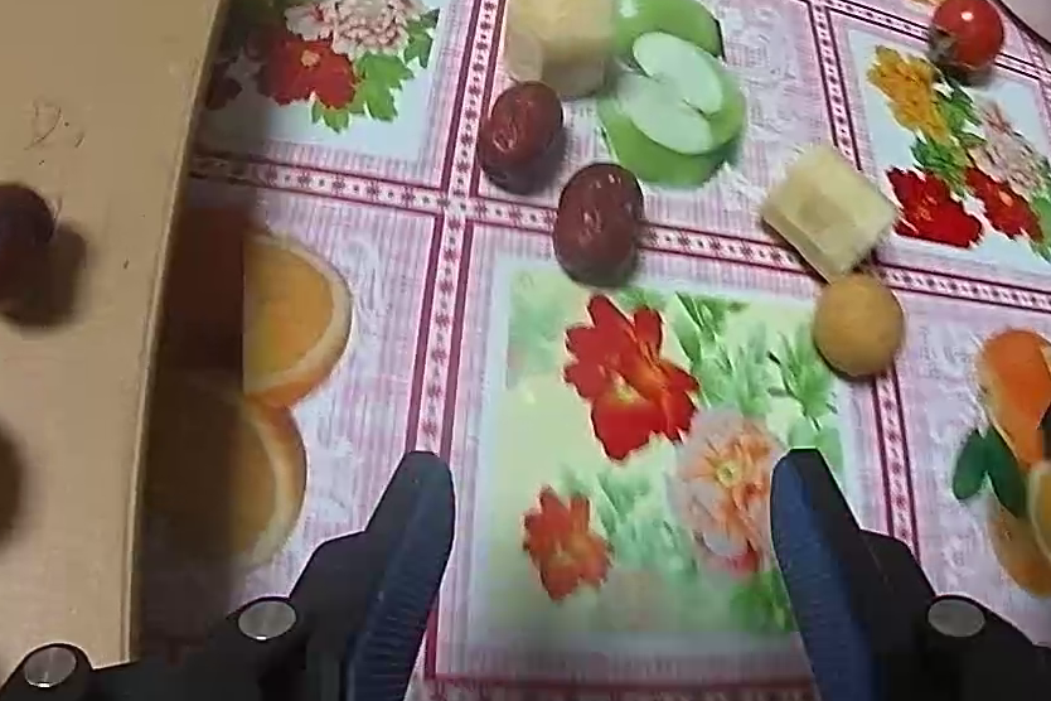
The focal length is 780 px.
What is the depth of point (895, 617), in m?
0.08
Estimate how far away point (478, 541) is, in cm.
16.0
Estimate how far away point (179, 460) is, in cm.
14.8
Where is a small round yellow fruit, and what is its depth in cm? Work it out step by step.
Location: (855, 325)
Endpoints: (858, 272), (858, 377)
Apparent span = 377 - 272 = 105 px
Real span: about 2.8 cm
Depth = focal length * real span / apparent span = 780 * 2.8 / 105 = 20.8 cm
